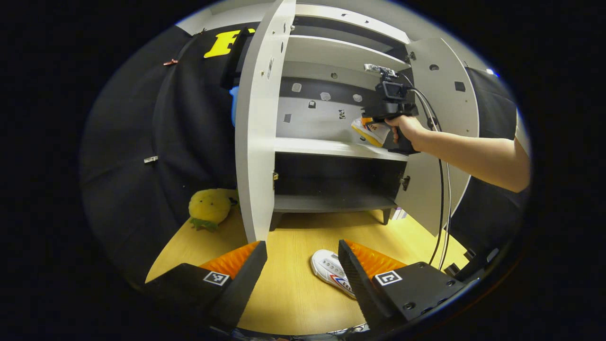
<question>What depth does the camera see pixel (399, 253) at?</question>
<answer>Roughly 38.4 centimeters</answer>
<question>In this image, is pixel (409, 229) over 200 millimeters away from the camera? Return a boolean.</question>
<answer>True</answer>
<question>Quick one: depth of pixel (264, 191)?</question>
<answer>Roughly 27.2 centimeters</answer>
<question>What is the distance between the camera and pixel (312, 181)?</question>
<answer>Roughly 66.4 centimeters</answer>
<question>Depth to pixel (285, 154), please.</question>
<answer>Roughly 66.2 centimeters</answer>
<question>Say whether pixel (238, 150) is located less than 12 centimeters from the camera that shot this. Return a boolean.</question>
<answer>False</answer>
